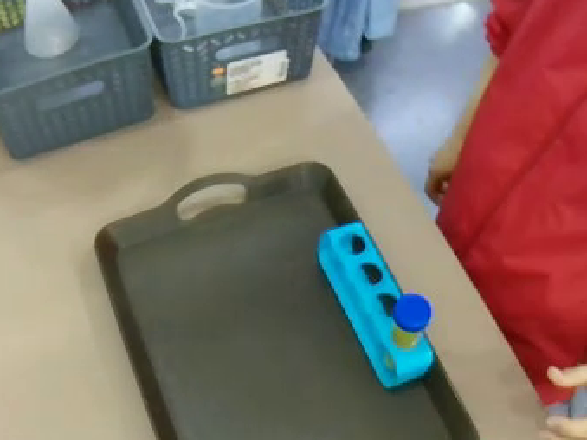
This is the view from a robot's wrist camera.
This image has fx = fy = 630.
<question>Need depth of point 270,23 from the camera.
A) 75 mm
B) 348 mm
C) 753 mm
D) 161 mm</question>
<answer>C)</answer>
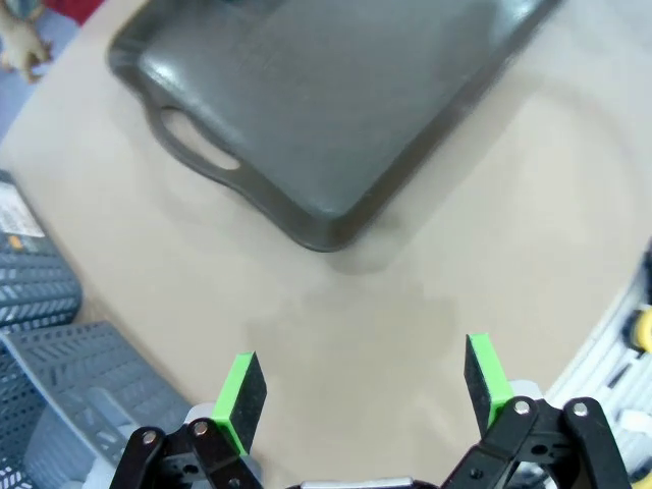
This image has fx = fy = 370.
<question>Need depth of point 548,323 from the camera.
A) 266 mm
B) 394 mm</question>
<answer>A)</answer>
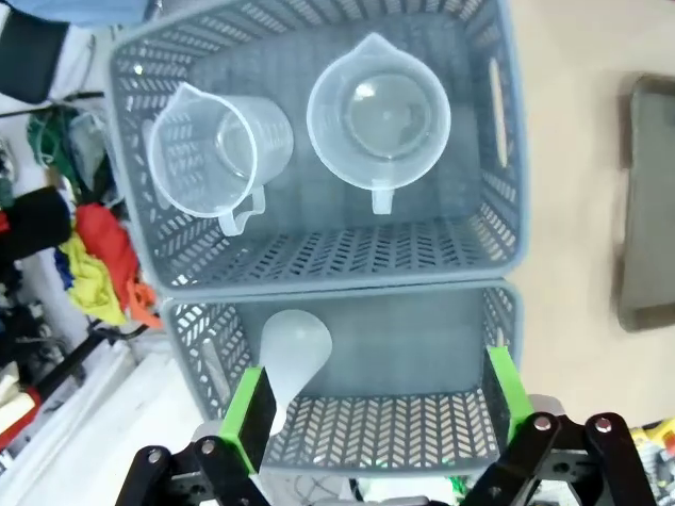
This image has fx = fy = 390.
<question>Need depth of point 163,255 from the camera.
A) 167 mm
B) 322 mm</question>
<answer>B)</answer>
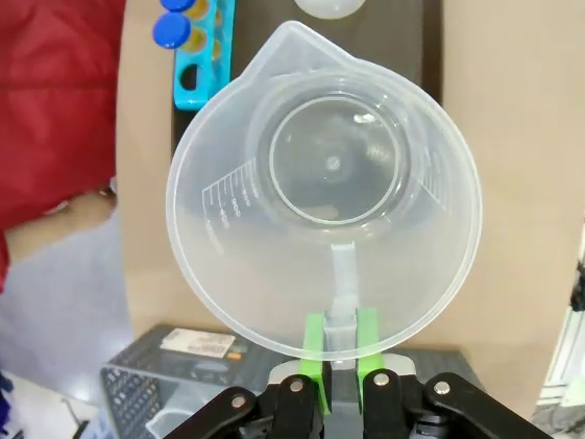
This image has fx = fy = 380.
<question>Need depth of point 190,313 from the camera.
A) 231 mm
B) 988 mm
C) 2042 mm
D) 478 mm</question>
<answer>D)</answer>
